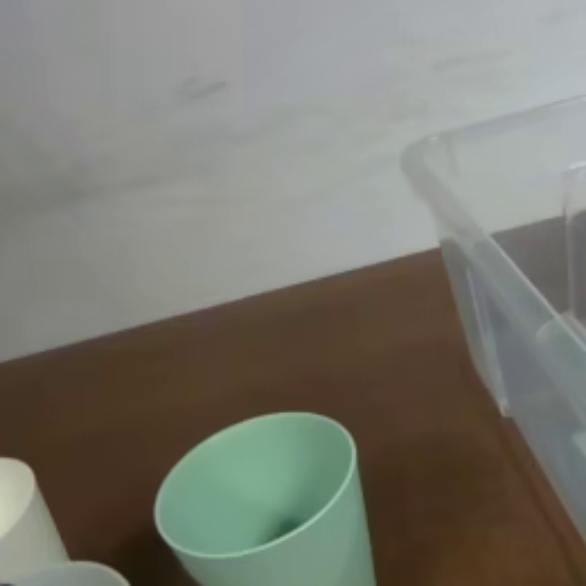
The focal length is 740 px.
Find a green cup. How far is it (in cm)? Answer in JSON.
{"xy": [260, 496], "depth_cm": 31.5}
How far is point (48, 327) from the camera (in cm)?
62.1
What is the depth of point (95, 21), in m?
0.52
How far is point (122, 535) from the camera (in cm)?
39.5
